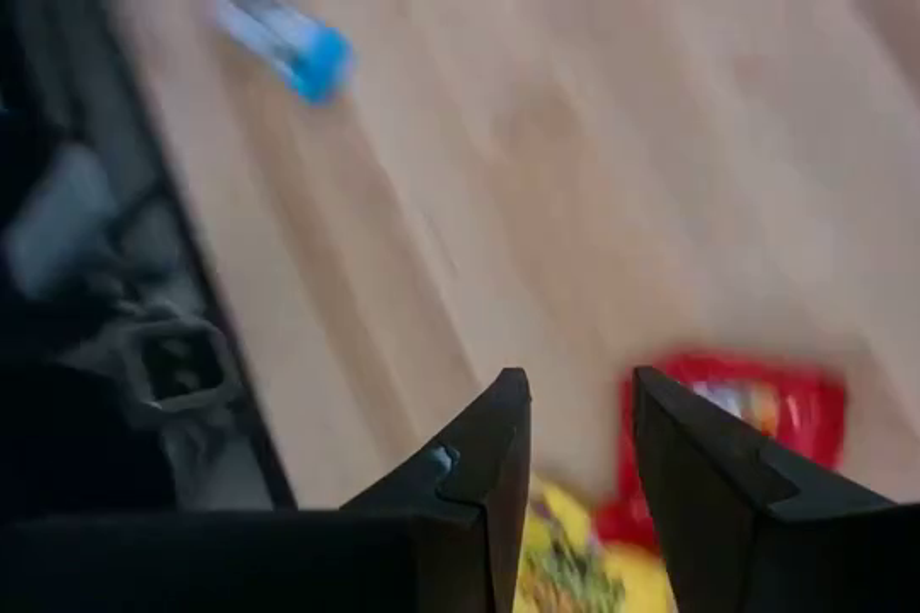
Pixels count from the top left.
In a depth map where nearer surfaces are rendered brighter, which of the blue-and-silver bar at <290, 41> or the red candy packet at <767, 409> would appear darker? the blue-and-silver bar
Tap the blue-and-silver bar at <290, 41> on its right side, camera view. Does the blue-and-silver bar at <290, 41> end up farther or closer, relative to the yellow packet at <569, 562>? farther
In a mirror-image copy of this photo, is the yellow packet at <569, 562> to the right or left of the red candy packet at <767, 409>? right
